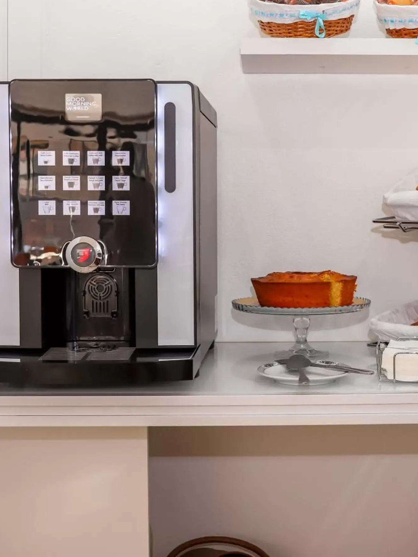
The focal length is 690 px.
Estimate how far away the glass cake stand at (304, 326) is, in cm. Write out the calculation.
Endpoints: (231, 305), (369, 306)
Actual span ≈ 27.2 cm
Span in pixels = sqrt((369 - 231)^2 + (306 - 305)^2) = 138 px
Depth = focal length * actual span / span in pixels = 690 * 27.2 / 138 = 136.0 cm
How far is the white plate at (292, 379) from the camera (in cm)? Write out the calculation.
Endpoints: (257, 367), (341, 378)
Actual span ≈ 15.0 cm
Span in pixels = sqrt((341 - 257)^2 + (378 - 367)^2) = 85 px
Depth = focal length * actual span / span in pixels = 690 * 15.0 / 85 = 121.8 cm
